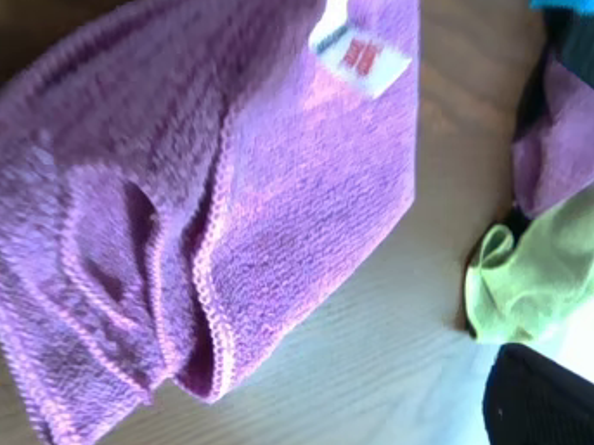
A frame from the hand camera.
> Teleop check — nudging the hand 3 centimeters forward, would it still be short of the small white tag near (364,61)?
yes
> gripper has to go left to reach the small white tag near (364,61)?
no
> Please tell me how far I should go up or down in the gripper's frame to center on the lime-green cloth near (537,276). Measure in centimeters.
For the arm to point straight at the lime-green cloth near (537,276), its up/down shift in the tool frame is 18.2 centimeters down.
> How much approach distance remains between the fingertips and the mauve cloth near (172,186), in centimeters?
Around 2.0 centimeters forward.
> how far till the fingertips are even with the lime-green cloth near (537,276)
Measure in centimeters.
27.3 centimeters in the pointing direction.
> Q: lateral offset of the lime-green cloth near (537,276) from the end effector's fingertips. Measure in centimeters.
23.5 centimeters to the right to line up with the lime-green cloth near (537,276).
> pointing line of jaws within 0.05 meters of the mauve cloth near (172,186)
yes
